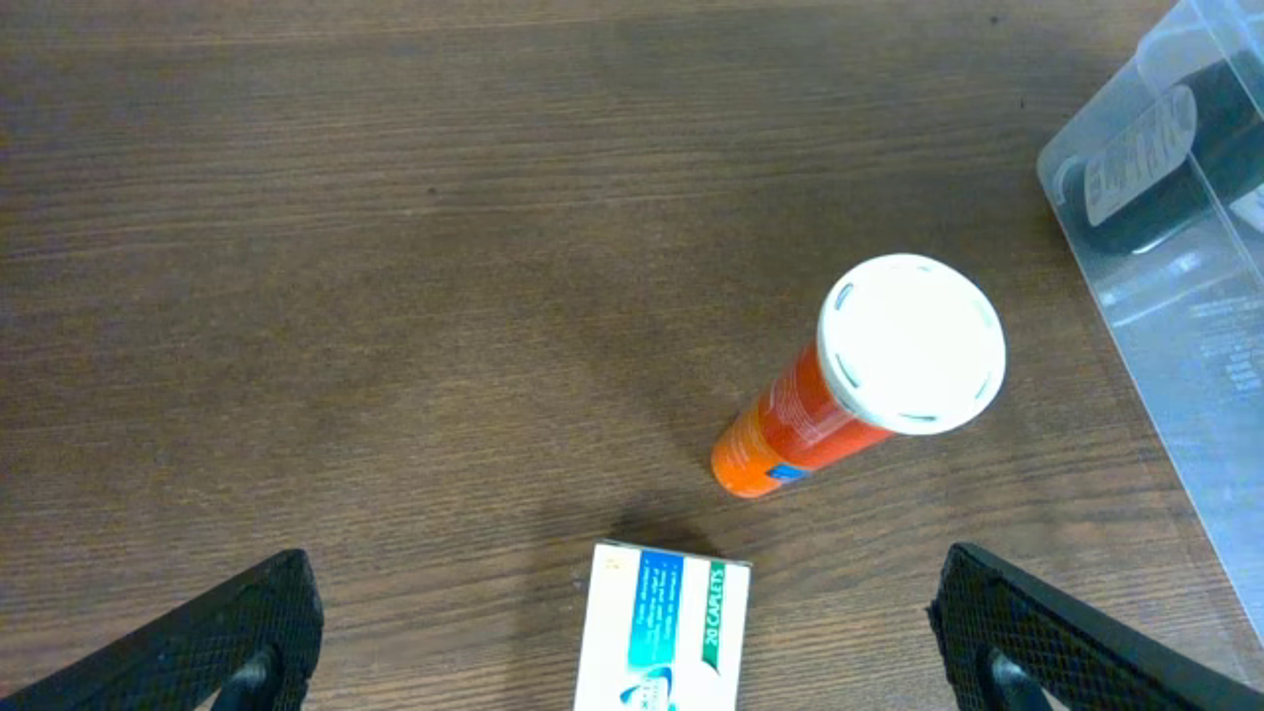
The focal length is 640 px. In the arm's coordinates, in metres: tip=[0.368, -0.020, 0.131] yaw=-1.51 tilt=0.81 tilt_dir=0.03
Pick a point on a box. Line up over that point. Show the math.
Box: at (668, 623)
Going straight down, the gripper lands at: (617, 590)
Offset right in the image ≈ 0.015 m
Offset up in the image ≈ -0.010 m
Image right, in the arm's axes = (cos(yaw), sin(yaw)) = (cos(-1.51), sin(-1.51)) = (0.061, -0.998)
Image up, in the arm's axes = (-sin(yaw), cos(yaw)) = (0.998, 0.061)
Move = offset right × image right + offset up × image up = 0.015 × (0.061, -0.998) + (-0.010) × (0.998, 0.061) = (-0.009, -0.016) m
Goal = tip + move = (0.368, -0.020) + (-0.009, -0.016) = (0.359, -0.036) m
Distance to move = √((-0.009)² + (-0.016)²) = 0.018 m
Already lined up (within 0.02 m)? 0.018 < 0.02, so yes
